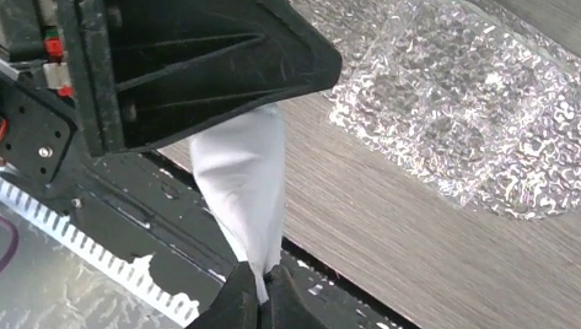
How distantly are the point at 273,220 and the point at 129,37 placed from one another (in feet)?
0.204

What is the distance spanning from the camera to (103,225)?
0.481 meters

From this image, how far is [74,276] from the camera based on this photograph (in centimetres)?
50.4

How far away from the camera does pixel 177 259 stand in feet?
1.547

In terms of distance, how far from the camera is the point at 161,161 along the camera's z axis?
18.12 inches

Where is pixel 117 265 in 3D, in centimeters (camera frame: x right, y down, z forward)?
(-16.3, 9.6, 48.9)

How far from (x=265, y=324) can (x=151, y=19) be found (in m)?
0.088

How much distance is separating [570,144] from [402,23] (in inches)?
6.47

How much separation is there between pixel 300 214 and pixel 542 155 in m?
0.185

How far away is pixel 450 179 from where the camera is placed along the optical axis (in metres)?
0.321

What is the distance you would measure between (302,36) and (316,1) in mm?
245

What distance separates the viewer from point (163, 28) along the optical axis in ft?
0.474

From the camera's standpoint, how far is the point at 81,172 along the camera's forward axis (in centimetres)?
47.4

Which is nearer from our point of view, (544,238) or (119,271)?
(544,238)

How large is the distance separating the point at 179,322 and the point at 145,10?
0.404 m

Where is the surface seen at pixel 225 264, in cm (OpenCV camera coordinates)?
(-5.8, 8.9, 46.5)

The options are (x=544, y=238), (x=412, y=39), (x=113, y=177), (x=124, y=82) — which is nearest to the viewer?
(x=124, y=82)

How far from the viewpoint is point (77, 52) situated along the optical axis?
12.3 cm

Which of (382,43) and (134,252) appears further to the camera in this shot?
(134,252)

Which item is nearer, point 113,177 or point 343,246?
point 343,246

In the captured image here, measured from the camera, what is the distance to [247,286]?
116 mm

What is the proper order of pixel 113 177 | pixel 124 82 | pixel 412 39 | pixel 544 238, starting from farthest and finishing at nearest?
pixel 113 177 > pixel 544 238 > pixel 412 39 > pixel 124 82

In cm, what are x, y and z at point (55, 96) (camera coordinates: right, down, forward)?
(-20.5, -5.9, 46.1)
